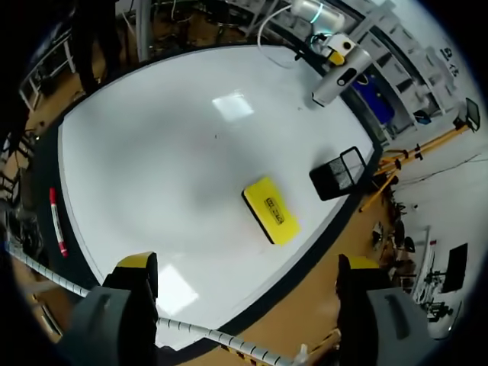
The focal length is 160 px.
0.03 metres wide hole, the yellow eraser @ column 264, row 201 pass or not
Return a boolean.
False
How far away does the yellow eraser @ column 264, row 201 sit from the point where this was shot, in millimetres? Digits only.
252
